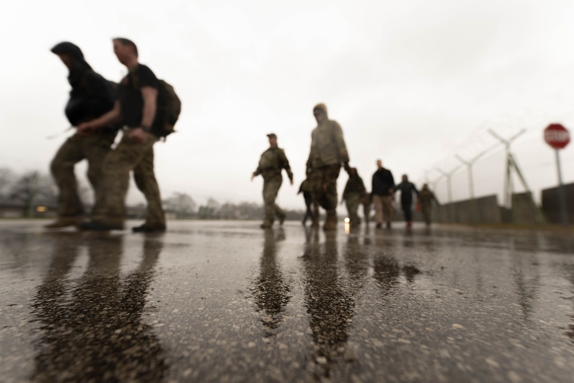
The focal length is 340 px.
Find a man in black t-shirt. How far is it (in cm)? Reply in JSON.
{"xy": [130, 146], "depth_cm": 306.0}
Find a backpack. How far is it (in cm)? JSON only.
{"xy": [163, 106], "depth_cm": 328.0}
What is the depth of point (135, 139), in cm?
301.6
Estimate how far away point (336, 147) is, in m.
4.240
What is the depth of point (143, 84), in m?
2.962
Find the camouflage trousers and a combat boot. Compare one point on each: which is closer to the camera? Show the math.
Camouflage trousers: at (121, 182), depth ≈ 299.6 cm
Combat boot: at (65, 222), depth ≈ 335.5 cm
Compare the depths: 299.6 < 335.5
Closer to the camera: camouflage trousers
